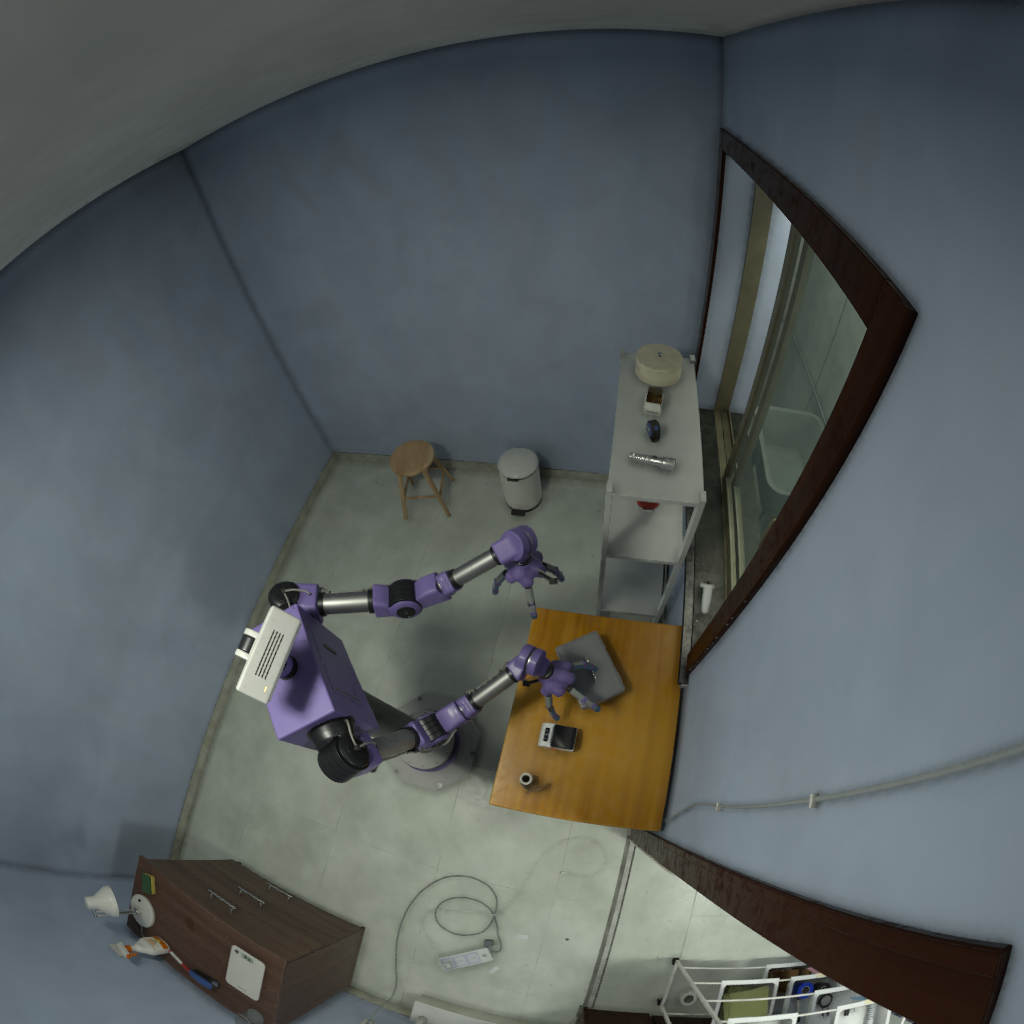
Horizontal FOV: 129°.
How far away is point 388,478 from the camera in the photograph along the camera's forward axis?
3.299 metres

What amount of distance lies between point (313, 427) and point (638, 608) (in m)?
2.581

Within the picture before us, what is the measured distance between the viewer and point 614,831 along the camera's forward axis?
180.1 cm

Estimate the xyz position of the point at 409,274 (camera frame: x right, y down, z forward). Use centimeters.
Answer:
(-51.1, -118.4, 201.6)

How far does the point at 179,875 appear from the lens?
1.206 m

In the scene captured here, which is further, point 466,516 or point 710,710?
point 466,516

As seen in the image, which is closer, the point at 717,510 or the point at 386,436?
the point at 717,510

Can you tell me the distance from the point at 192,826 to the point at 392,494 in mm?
2757

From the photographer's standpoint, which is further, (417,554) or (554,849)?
(417,554)

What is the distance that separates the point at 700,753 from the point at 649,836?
591 mm

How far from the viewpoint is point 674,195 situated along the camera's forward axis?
1428mm

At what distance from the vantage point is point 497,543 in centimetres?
124.5

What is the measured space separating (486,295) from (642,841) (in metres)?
2.545

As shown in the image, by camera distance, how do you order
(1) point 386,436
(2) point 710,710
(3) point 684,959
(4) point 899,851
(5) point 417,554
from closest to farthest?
(4) point 899,851, (2) point 710,710, (3) point 684,959, (5) point 417,554, (1) point 386,436

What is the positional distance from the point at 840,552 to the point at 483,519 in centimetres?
252.9

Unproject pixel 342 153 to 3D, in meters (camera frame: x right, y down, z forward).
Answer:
(-0.757, -1.601, 1.488)

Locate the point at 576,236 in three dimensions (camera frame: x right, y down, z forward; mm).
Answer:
(277, -1184, 1696)

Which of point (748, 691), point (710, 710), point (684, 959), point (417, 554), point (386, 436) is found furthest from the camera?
point (386, 436)

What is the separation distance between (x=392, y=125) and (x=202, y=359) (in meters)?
1.588

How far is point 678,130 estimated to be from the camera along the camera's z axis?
3.919 feet

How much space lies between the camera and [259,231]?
1864 mm

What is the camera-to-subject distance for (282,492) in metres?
2.898

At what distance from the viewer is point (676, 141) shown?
4.052 feet
